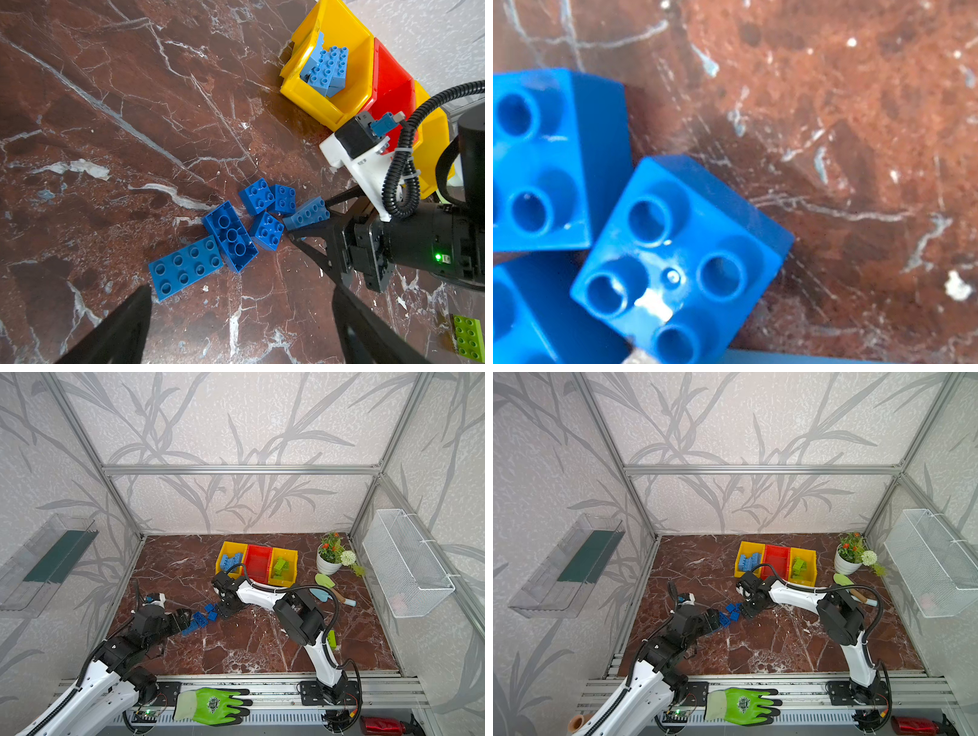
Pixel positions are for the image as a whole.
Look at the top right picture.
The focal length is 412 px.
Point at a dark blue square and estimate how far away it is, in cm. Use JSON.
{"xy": [681, 262], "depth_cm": 7.8}
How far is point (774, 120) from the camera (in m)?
0.091
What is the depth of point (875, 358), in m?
0.097
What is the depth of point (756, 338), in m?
0.099
